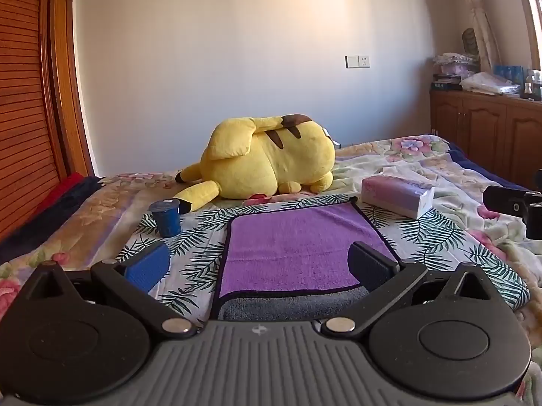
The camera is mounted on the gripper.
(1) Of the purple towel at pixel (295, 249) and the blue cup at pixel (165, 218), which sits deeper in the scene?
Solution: blue cup
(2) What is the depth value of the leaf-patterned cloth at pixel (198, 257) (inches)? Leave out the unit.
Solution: 18.8
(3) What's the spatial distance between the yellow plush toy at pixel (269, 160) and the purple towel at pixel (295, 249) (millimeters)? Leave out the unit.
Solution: 340
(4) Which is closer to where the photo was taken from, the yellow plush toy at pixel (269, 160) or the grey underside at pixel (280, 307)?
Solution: grey underside
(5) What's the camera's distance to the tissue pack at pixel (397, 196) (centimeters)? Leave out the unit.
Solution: 53.5
